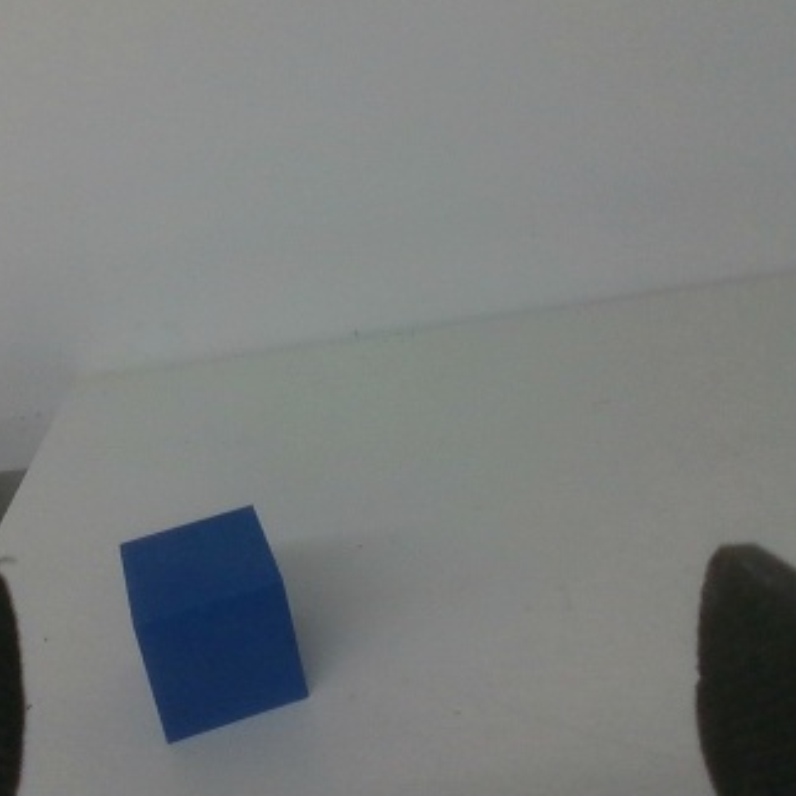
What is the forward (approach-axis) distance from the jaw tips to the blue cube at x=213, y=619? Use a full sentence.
In the pointing direction, the distance still to close between the jaws and the blue cube at x=213, y=619 is 20.2 cm.
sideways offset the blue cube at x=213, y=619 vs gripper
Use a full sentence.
The left/right displacement of the blue cube at x=213, y=619 relative to the tool tip is 4.0 cm left.
